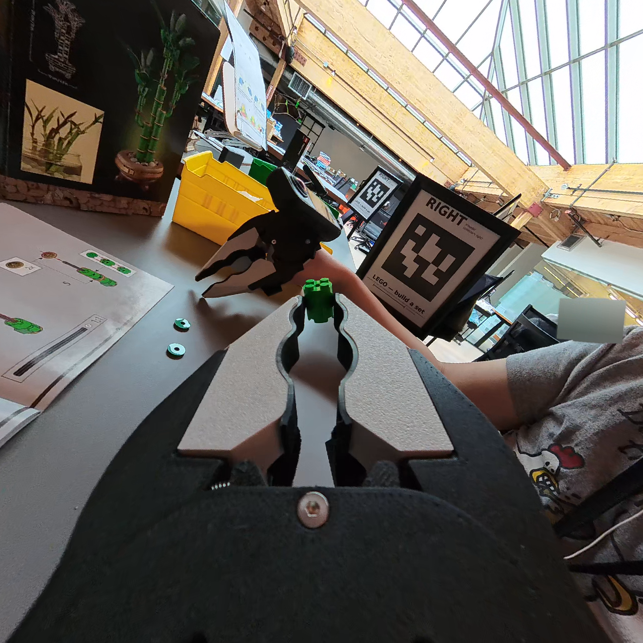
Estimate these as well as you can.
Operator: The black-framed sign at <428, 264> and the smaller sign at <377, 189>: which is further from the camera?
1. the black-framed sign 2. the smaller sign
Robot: 2
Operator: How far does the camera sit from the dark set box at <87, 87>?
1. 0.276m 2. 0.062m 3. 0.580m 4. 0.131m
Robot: 1
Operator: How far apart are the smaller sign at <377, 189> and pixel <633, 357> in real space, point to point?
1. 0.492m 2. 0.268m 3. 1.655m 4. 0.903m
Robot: 3
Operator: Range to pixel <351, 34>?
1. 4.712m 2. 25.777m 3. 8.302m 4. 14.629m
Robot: 1
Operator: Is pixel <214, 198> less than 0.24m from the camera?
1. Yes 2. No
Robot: 2
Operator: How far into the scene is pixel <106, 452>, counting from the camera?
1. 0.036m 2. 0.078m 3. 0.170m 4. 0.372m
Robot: 3
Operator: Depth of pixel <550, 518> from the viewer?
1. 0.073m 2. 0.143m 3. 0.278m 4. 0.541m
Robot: 3
